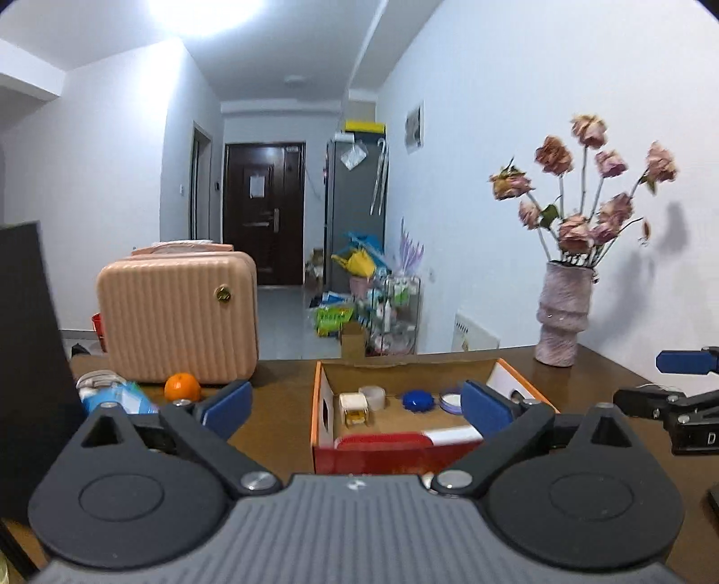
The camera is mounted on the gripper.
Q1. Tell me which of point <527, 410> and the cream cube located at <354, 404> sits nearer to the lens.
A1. It looks like point <527, 410> is nearer.

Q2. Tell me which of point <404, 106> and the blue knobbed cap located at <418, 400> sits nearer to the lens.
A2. It looks like the blue knobbed cap located at <418, 400> is nearer.

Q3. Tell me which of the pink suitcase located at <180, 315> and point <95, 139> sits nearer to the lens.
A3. It looks like the pink suitcase located at <180, 315> is nearer.

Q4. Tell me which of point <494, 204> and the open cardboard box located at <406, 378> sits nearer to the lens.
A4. It looks like the open cardboard box located at <406, 378> is nearer.

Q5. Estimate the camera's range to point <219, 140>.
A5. About 406.0 centimetres.

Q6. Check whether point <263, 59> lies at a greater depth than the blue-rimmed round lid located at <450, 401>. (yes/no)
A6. yes

